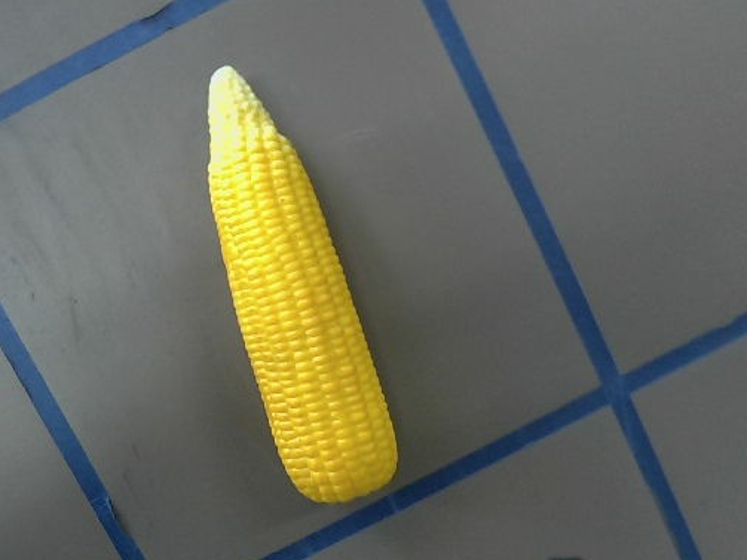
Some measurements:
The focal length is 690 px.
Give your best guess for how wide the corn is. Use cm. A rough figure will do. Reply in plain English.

About 5 cm, judging by the image.

